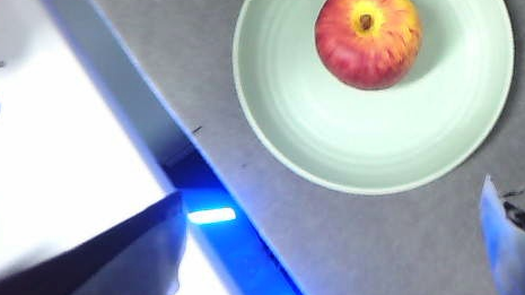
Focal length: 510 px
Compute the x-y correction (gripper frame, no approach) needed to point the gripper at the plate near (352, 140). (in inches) right: 0.5 in / down: 3.5 in
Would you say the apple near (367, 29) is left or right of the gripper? right
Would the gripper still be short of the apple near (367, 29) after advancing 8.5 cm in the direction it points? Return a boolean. true
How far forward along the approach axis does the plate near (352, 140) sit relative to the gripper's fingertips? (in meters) 0.231 m
